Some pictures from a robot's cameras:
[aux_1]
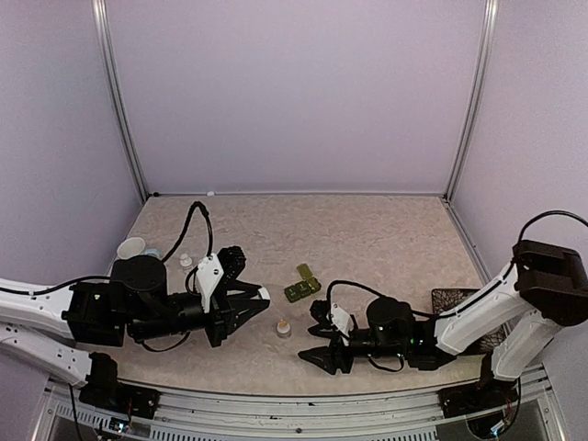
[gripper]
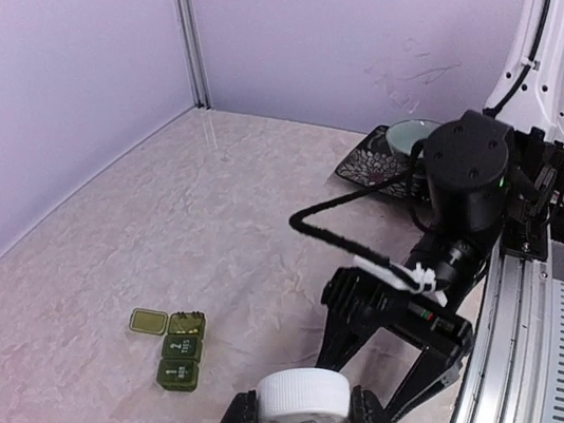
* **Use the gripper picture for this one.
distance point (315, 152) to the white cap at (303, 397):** 60.8 cm
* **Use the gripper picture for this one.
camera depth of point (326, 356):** 26.1 cm
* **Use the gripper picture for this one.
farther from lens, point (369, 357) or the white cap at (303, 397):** point (369, 357)
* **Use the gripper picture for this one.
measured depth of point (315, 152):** 66.6 cm
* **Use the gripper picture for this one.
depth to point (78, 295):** 45.4 cm
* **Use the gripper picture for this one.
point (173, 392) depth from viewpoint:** 34.0 cm
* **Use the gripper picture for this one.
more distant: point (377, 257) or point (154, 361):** point (154, 361)
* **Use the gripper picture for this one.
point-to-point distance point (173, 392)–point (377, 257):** 26.9 cm
